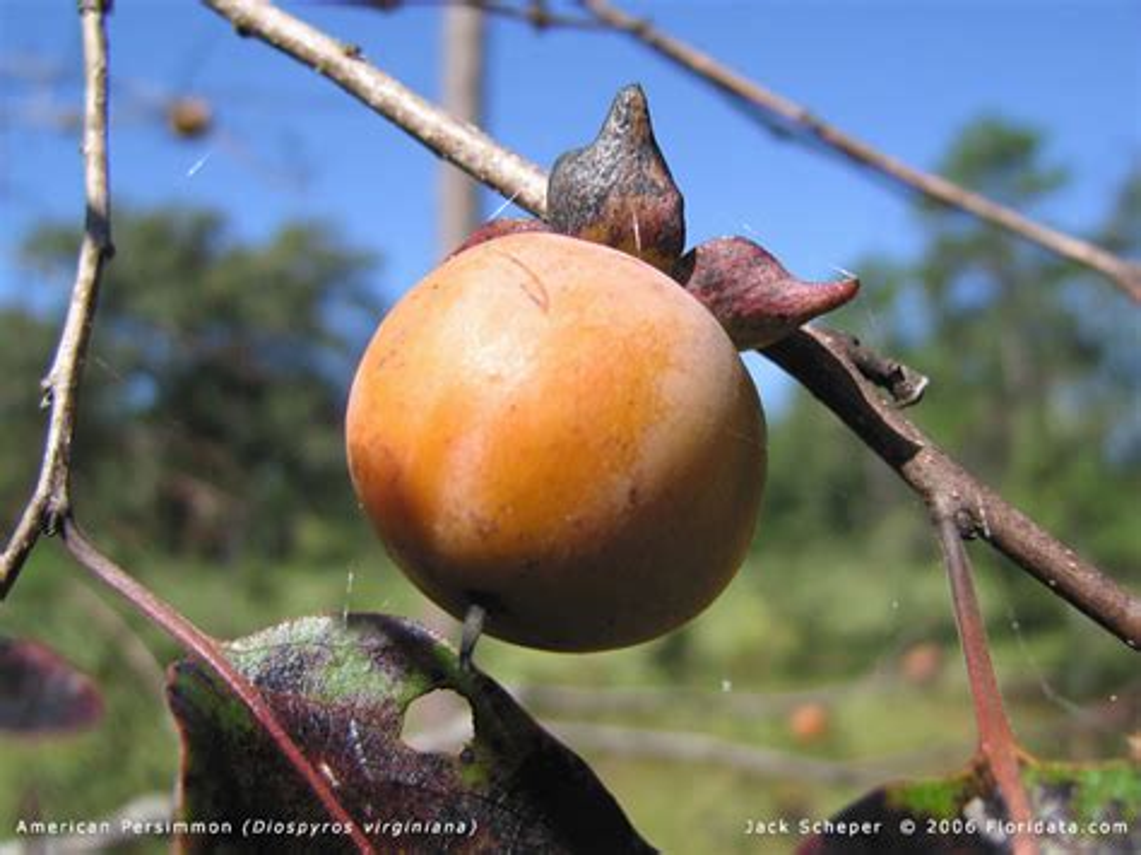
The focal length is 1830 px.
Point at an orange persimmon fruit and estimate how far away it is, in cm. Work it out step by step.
Pixel: (559, 441)
Endpoints: (400, 302), (718, 591)
Span in the image = √((718 - 400)² + (591 - 302)²) = 430 px
Real span ≈ 3.8 cm
Distance from the camera = focal length × real span / span in the image = 1830 × 3.8 / 430 = 16.2 cm
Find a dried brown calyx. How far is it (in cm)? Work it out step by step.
Pixel: (655, 230)
Endpoints: (559, 162), (814, 316)
Span in the image = √((814 - 559)² + (316 - 162)²) = 298 px
Real span ≈ 2.9 cm
Distance from the camera = focal length × real span / span in the image = 1830 × 2.9 / 298 = 17.8 cm
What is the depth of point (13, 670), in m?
0.233
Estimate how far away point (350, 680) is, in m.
0.171
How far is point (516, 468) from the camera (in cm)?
16.1
